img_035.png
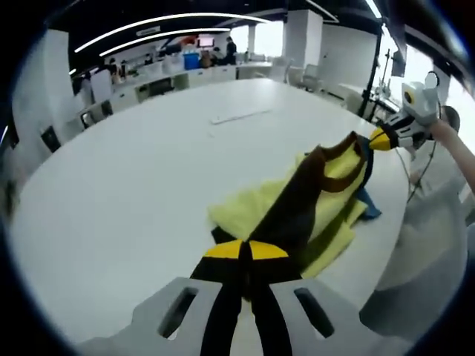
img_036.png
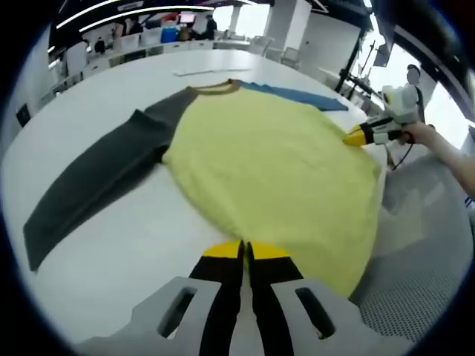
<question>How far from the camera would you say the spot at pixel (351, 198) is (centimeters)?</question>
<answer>Around 18.0 cm</answer>
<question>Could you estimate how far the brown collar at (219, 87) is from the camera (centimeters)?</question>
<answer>Around 32.6 cm</answer>
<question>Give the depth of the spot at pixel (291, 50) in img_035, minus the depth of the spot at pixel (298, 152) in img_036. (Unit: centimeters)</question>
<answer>304.0 cm</answer>
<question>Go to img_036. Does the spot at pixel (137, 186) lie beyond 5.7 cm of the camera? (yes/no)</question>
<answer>Yes</answer>
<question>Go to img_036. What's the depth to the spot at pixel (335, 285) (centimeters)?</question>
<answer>Around 10.5 cm</answer>
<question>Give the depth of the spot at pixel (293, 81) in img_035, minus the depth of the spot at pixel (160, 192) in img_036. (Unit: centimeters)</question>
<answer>285.7 cm</answer>
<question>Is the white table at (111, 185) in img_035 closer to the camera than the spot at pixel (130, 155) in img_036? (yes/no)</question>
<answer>No</answer>
